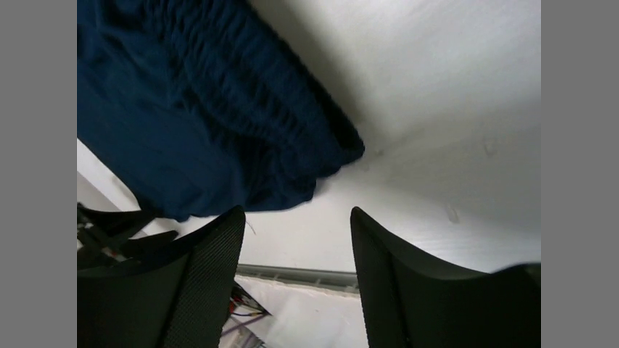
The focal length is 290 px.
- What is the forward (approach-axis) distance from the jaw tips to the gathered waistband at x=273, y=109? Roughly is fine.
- 26 mm
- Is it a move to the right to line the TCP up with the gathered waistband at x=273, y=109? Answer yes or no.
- no
